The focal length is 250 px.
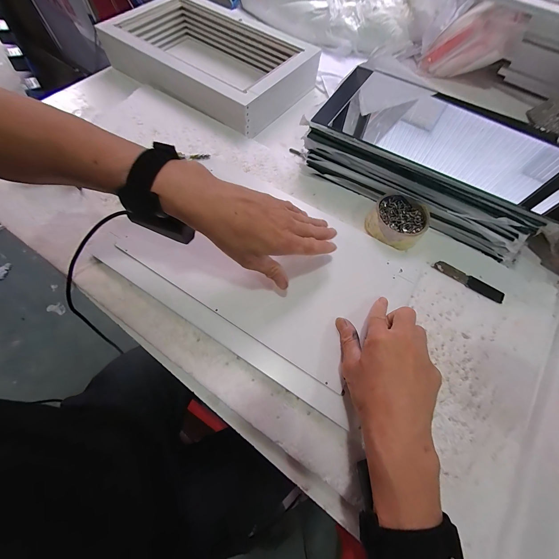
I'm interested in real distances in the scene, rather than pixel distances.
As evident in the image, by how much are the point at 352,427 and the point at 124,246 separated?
1.289 feet

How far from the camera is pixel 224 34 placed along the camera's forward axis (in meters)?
0.632

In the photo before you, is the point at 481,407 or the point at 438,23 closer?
the point at 481,407

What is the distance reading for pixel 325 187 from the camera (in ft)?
1.497

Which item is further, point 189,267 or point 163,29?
point 163,29

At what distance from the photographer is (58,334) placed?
1.132 m

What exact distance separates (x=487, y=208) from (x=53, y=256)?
2.096 ft

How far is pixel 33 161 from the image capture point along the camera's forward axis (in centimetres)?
21.5

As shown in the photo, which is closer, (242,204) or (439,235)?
(242,204)

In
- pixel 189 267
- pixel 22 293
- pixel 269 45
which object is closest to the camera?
pixel 189 267

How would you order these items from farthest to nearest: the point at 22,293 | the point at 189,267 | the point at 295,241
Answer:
the point at 22,293, the point at 189,267, the point at 295,241

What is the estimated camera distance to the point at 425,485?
198 mm

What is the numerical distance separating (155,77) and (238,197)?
566 millimetres

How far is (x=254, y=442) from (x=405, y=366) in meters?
0.197

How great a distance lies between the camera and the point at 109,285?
358mm

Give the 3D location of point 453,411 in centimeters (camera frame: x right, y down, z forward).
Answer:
(21.3, 16.1, 30.7)

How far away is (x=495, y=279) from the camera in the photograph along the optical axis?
1.242 feet

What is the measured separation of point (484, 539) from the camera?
26.0 cm

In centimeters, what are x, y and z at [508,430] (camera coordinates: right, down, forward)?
(27.1, 17.9, 29.8)

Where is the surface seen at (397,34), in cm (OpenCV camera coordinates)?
(29.3, -60.7, 62.4)

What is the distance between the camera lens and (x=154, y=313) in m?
0.340

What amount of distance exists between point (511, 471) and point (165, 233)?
474 millimetres

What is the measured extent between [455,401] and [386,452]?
16.7 cm
